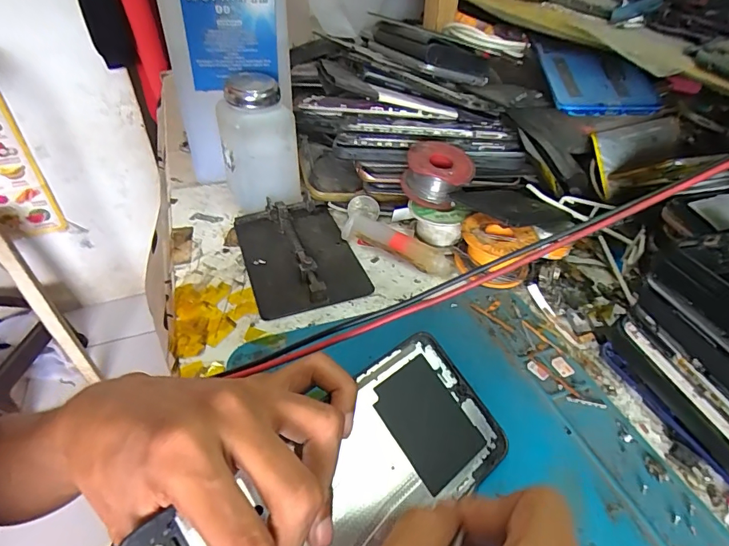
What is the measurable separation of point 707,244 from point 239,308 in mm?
272

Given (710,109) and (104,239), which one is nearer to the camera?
(710,109)

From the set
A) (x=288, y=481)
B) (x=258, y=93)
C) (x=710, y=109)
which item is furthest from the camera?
(x=710, y=109)

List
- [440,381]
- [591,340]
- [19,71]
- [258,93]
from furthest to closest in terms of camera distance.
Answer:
[19,71] → [258,93] → [591,340] → [440,381]

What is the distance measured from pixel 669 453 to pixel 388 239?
0.691ft

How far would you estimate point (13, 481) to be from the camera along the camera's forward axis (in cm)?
26.0

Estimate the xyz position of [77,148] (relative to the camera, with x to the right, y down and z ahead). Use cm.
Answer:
(-81.6, -35.6, 124.4)

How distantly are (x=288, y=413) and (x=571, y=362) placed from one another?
181 millimetres

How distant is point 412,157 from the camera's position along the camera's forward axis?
1.110ft

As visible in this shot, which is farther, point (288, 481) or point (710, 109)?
point (710, 109)

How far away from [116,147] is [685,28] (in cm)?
140.1

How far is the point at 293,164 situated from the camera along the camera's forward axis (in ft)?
1.212

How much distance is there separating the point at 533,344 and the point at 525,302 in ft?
0.128

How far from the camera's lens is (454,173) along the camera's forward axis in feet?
1.074

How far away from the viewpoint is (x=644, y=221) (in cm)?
32.4

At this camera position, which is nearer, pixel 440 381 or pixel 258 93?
pixel 440 381

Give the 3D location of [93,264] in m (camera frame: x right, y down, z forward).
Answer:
(-0.929, -0.030, 1.496)

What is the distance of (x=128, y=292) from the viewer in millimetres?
1627

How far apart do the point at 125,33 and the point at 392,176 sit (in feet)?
3.746

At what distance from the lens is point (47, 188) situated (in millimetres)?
1292

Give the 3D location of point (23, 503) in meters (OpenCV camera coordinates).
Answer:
(-0.214, 0.145, 0.275)

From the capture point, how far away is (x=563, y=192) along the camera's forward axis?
34.7cm

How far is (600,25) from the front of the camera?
0.989 ft
